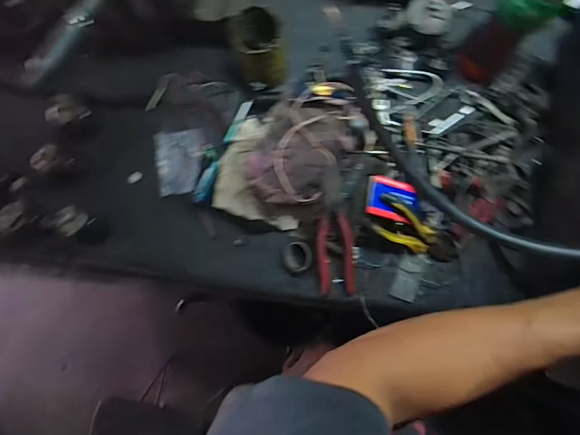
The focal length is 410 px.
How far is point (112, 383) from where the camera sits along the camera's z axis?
4.549 ft

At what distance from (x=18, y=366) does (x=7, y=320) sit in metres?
0.163

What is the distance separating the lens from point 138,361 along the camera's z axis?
140.7cm

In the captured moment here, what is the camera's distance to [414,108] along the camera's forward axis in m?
0.645

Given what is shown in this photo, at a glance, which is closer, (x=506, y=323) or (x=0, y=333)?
(x=506, y=323)

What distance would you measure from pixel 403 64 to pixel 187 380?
1243 mm

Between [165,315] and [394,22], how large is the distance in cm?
118.3

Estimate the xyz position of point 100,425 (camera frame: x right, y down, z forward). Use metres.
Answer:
(-0.439, 0.485, 1.000)

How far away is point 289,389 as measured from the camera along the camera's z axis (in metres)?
0.273

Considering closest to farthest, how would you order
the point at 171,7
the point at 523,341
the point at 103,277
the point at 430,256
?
the point at 523,341
the point at 171,7
the point at 430,256
the point at 103,277

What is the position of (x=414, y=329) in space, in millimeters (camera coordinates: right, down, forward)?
(105, 94, 339)

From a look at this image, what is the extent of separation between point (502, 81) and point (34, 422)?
1700 millimetres

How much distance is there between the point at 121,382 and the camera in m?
1.385

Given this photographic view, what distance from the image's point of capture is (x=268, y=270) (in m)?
0.665

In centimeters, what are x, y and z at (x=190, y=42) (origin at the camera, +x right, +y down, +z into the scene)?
(-16.7, -29.7, 71.5)

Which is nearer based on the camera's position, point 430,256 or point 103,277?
point 430,256

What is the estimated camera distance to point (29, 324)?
147.9 cm

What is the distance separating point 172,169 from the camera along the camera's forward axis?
0.671 m

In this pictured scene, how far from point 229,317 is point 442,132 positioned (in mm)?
1081

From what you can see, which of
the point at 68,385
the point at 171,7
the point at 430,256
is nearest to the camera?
the point at 171,7

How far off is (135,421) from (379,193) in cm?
85.0

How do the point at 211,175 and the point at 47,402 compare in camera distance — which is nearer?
the point at 211,175

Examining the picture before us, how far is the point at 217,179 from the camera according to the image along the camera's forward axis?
2.121 feet
